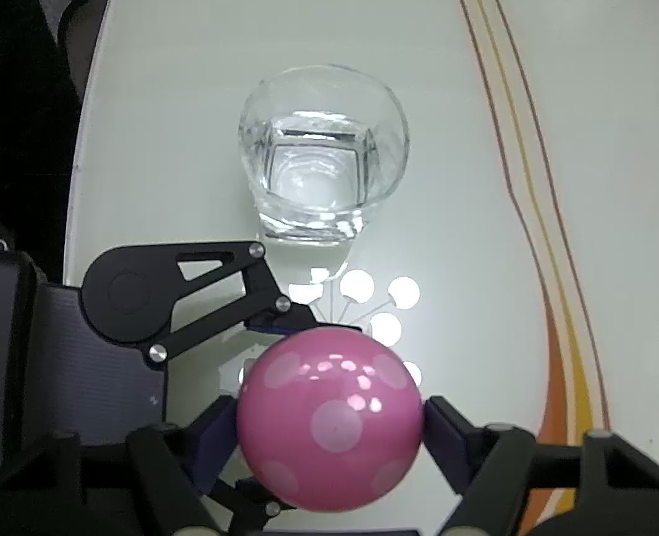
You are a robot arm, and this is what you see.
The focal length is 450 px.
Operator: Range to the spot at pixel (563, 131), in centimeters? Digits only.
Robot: 34.1
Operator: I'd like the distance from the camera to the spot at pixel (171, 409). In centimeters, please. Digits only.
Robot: 26.0
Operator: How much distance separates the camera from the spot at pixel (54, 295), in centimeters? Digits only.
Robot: 15.6
